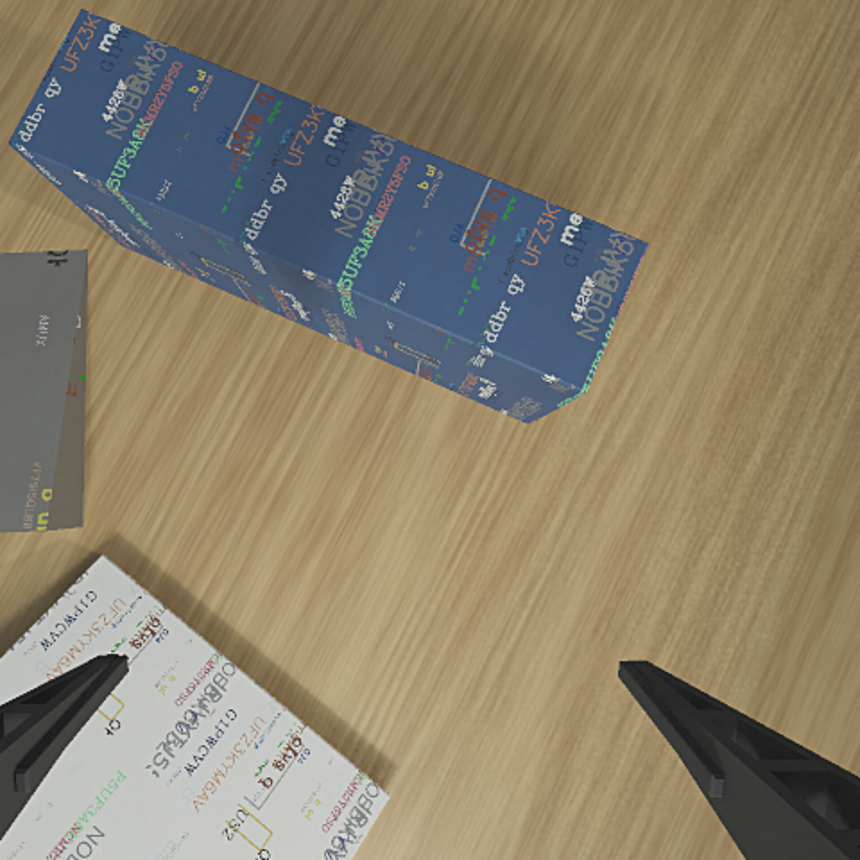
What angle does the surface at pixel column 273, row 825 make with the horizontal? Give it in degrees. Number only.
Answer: 18
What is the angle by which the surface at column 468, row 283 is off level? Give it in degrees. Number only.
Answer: 0
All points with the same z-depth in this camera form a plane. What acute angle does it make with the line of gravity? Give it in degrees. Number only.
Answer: 83
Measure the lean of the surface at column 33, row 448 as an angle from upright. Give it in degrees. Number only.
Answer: 78
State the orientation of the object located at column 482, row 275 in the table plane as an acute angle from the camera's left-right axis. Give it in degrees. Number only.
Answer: 24
